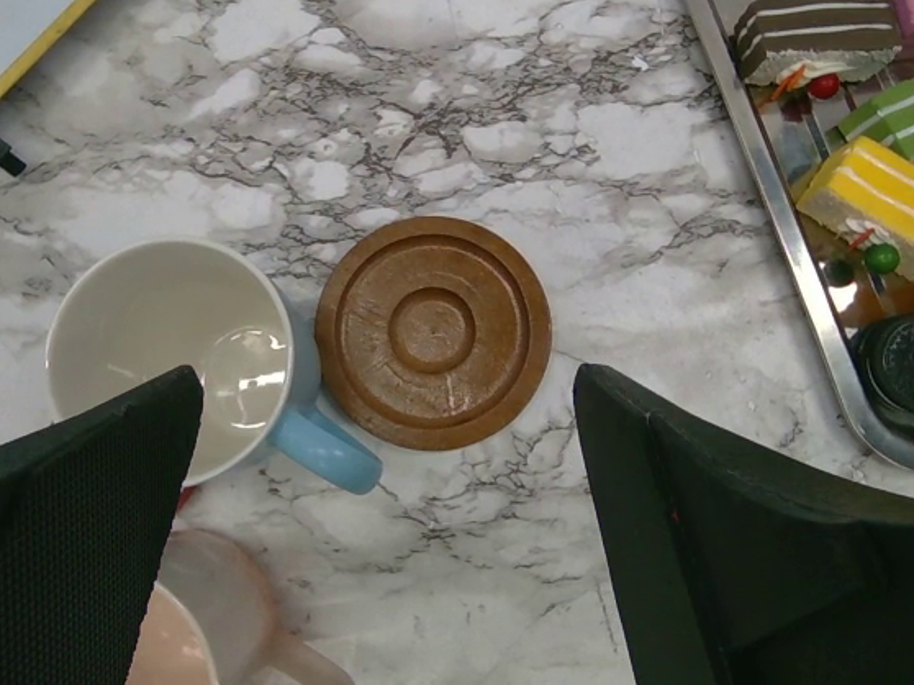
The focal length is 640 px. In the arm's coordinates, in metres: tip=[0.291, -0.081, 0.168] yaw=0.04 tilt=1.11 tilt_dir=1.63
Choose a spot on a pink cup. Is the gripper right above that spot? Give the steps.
Pink cup: pixel (202, 620)
Going straight down, the gripper lands at: (418, 415)
Offset right in the image ≈ -0.068 m
Offset up in the image ≈ -0.069 m
Image right, in the arm's axes = (cos(yaw), sin(yaw)) = (cos(0.04), sin(0.04)) = (0.999, 0.040)
Image up, in the arm's axes = (-sin(yaw), cos(yaw)) = (-0.040, 0.999)
Move = offset right × image right + offset up × image up = -0.068 × (0.999, 0.040) + (-0.069) × (-0.040, 0.999) = (-0.065, -0.072) m
Target = tip + move = (0.291, -0.081) + (-0.065, -0.072) = (0.226, -0.153) m
Length of the move = √((-0.065)² + (-0.072)²) = 0.097 m
Lined up (within 0.02 m)? 0.097 ≥ 0.02, so no
